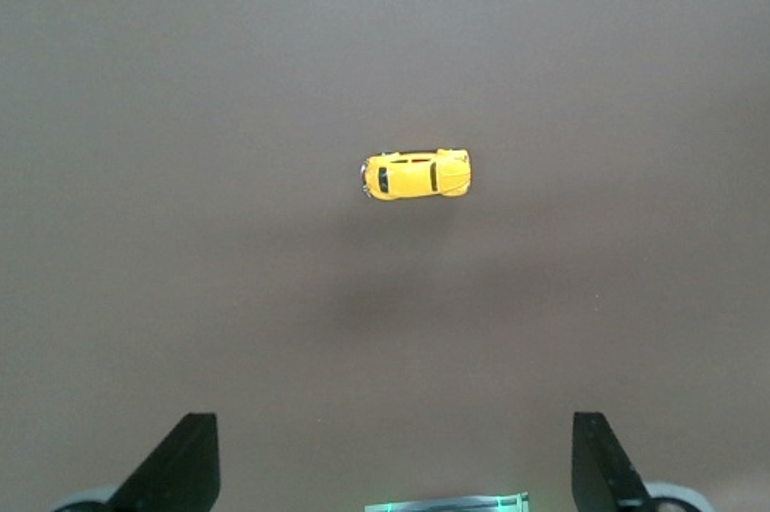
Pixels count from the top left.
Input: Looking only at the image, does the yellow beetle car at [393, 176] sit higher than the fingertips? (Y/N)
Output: Y.
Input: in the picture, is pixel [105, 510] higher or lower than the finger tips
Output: In the picture, pixel [105, 510] appears lower than the finger tips.
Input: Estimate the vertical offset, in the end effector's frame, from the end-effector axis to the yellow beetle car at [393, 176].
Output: It's 0.043 meters up in the gripper's frame.
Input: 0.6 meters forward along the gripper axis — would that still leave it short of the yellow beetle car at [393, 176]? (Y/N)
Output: N
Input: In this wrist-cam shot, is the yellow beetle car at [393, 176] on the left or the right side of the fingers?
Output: My answer: left.
